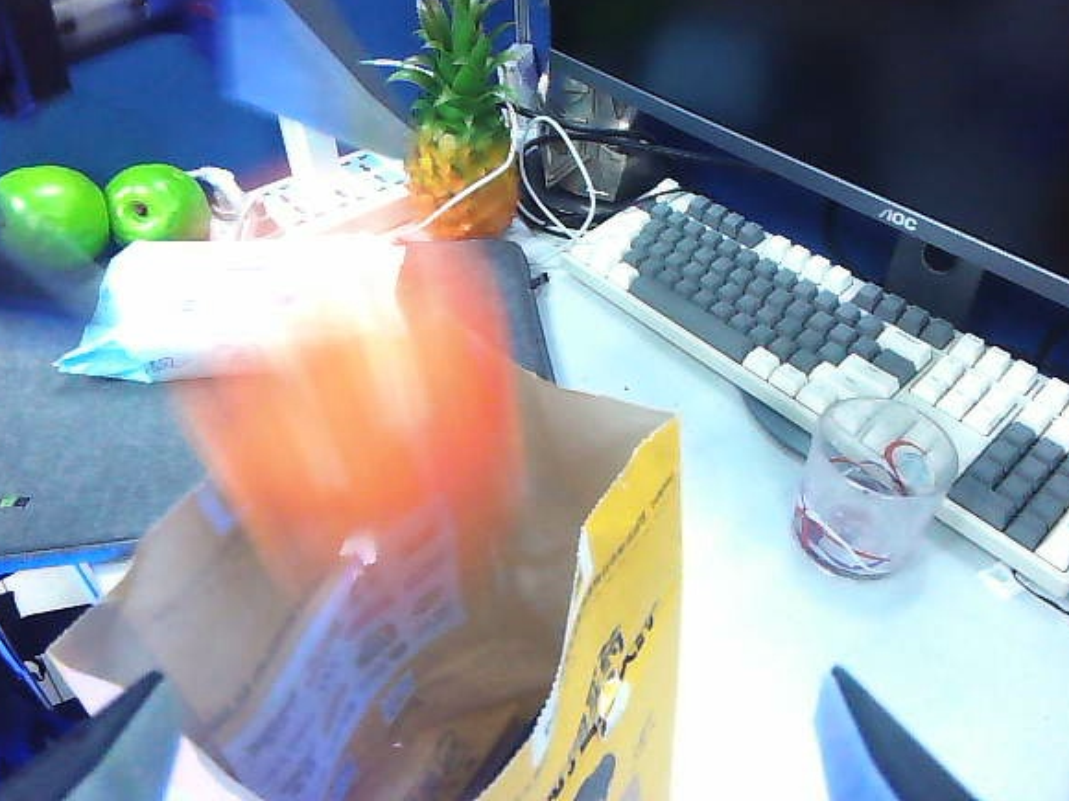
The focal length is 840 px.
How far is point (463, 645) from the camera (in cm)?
38.3
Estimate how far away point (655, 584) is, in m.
0.261
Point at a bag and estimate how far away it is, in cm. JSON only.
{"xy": [391, 676], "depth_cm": 34.9}
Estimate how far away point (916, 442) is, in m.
0.503
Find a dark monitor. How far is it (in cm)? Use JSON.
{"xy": [944, 74], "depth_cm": 44.6}
